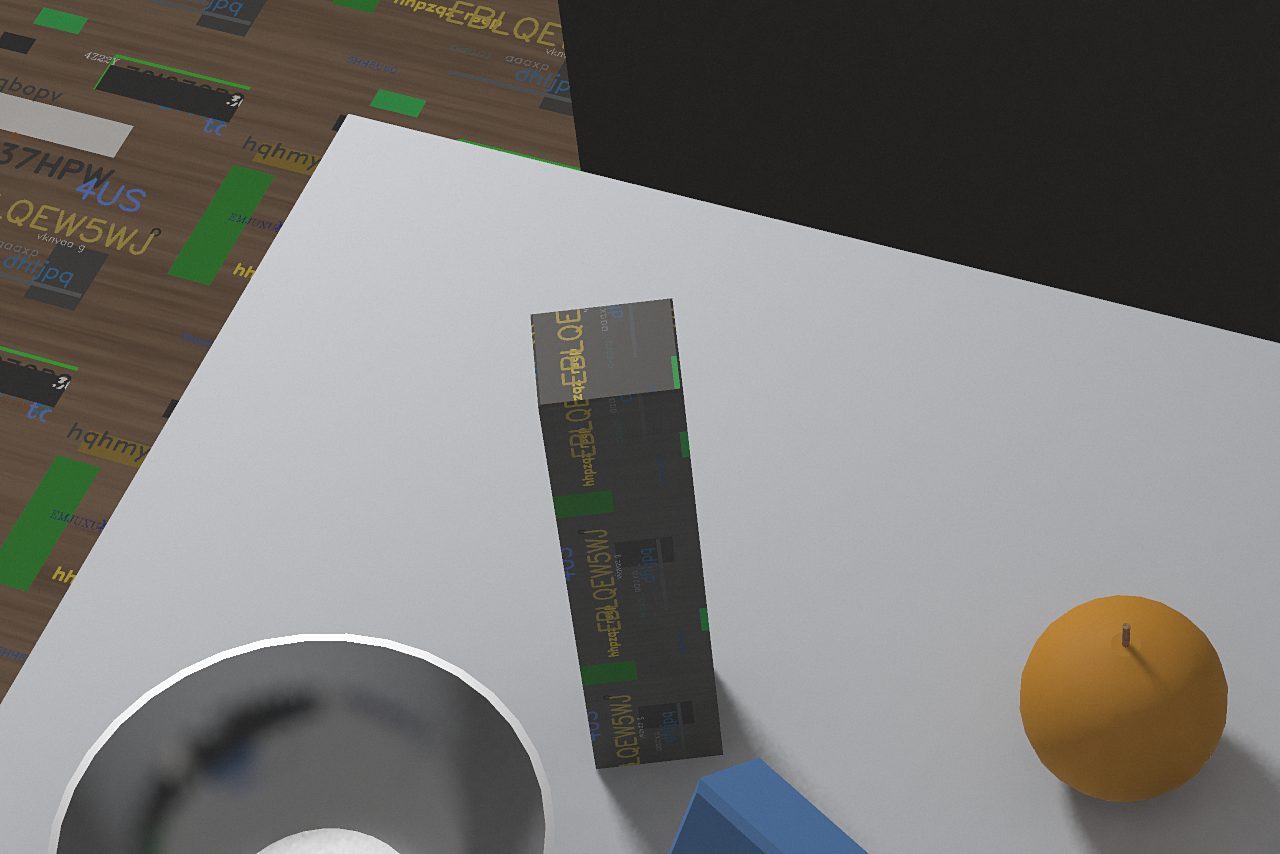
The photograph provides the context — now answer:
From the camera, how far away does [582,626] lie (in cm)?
120.1

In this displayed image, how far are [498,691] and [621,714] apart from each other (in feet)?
0.213

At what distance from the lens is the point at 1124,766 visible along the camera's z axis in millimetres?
1204

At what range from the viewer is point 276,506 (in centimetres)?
134.9

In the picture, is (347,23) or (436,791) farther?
(347,23)

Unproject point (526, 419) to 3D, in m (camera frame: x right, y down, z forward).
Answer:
(-0.042, -0.003, 1.365)

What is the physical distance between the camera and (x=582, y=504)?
115.1 cm

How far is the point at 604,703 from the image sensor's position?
4.058 feet

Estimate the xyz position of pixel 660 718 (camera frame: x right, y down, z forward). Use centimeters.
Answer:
(0.7, 9.8, 124.6)

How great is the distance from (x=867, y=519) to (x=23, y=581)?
0.996 m

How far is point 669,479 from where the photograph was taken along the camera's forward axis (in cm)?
114.5

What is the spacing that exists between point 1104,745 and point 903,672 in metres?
0.102

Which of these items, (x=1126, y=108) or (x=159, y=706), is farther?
(x=1126, y=108)

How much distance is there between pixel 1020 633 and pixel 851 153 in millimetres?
456

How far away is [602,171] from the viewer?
1.780 metres

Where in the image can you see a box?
[628, 529]

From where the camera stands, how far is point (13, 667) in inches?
85.61

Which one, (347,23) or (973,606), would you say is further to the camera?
(347,23)
